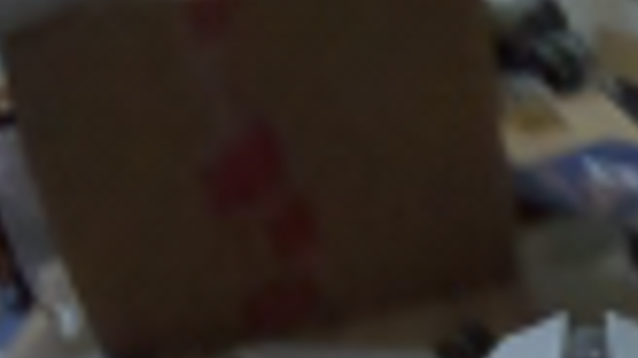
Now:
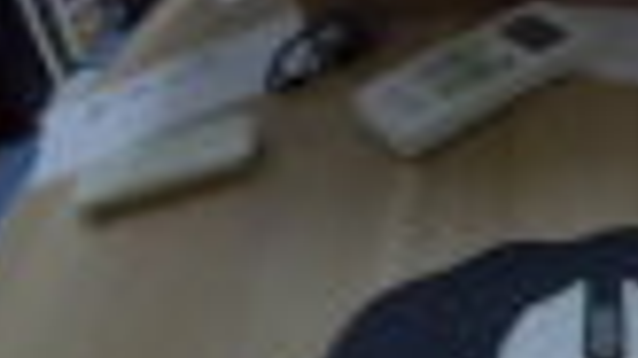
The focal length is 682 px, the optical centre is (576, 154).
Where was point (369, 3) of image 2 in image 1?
[145, 349]
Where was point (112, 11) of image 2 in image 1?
[6, 293]
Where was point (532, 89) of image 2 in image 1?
out of view
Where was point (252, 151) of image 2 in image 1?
out of view
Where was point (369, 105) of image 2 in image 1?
out of view
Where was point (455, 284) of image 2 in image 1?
out of view
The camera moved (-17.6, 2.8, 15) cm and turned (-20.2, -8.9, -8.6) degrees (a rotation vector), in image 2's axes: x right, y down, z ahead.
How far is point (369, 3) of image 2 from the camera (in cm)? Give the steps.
Match in image 1: (145, 349)
Lens distortion: too large to triangulate
Depth by eye ≈ 42.9 cm
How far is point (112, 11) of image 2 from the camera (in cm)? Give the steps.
Match in image 1: (6, 293)
Lens distortion: too large to triangulate
Depth by eye ≈ 212.9 cm
